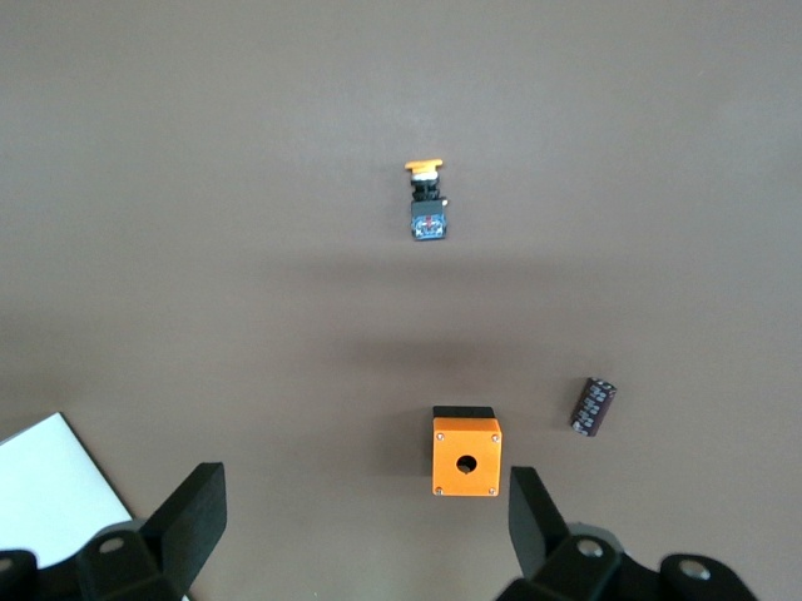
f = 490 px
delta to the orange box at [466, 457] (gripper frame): 8.4 cm to the right / 15.6 cm down / 35.9 cm forward.
